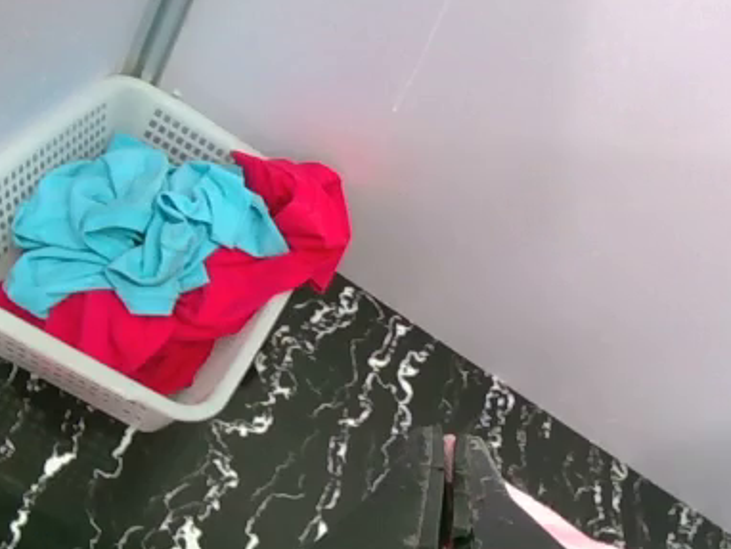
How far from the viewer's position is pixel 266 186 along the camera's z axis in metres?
0.795

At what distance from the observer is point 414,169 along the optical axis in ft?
2.748

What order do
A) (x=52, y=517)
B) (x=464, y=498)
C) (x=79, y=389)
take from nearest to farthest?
(x=464, y=498)
(x=52, y=517)
(x=79, y=389)

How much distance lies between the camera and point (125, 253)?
694 mm

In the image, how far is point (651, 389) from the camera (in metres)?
0.922

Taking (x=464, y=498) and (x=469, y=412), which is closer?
(x=464, y=498)

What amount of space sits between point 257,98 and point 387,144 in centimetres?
14.8

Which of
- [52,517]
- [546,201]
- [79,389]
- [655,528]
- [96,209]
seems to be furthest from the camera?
[655,528]

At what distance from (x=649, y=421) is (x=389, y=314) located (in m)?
0.379

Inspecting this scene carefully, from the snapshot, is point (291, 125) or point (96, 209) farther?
point (291, 125)

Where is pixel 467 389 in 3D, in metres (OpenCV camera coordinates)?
(0.132, 0.148, 0.944)

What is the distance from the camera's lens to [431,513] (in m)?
0.096

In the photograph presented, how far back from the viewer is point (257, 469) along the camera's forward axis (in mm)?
723

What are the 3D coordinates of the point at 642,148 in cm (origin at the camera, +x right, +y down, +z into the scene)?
(27.9, -12.8, 74.1)

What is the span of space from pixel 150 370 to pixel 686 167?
557 mm

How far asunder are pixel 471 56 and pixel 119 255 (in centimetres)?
37.8

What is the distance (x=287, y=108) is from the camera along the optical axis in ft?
2.760

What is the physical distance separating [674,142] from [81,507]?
2.090 feet

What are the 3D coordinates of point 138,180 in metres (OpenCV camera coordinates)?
(-0.211, -0.086, 0.749)

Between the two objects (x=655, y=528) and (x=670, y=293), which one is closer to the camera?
(x=670, y=293)

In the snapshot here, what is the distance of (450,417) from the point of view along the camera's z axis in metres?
0.901

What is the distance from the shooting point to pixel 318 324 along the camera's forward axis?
2.903ft

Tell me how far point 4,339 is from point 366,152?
0.405 m
